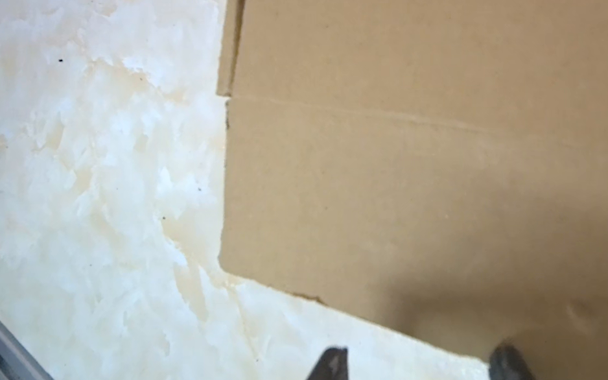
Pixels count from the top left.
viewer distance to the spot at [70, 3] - 11 inches.
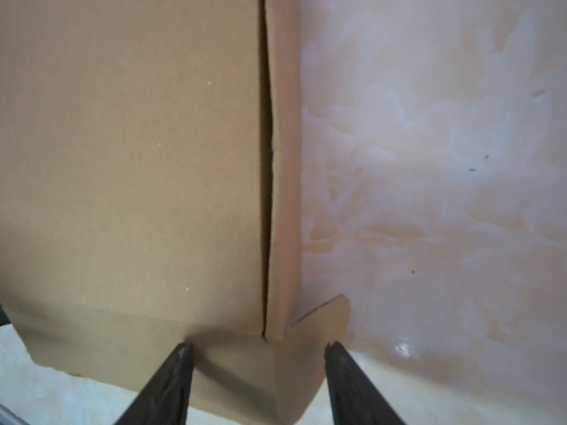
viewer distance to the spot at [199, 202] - 3 inches.
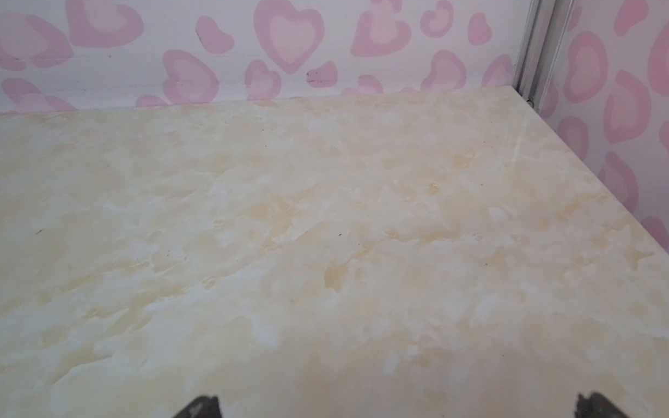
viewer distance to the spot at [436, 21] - 16 inches.
